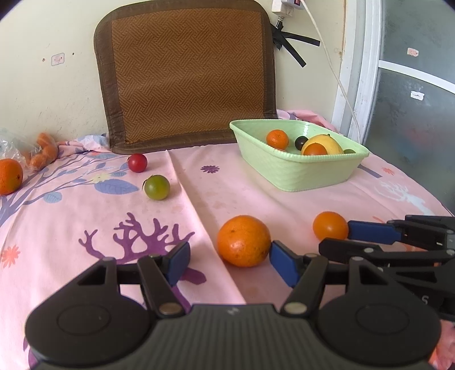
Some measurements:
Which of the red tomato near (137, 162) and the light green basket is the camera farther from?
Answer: red tomato
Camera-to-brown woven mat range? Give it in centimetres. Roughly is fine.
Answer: 38
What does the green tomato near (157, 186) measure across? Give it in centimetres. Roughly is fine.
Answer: 3
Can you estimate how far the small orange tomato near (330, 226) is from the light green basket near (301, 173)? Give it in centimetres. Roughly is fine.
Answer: 8
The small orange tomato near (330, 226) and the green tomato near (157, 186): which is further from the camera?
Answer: green tomato
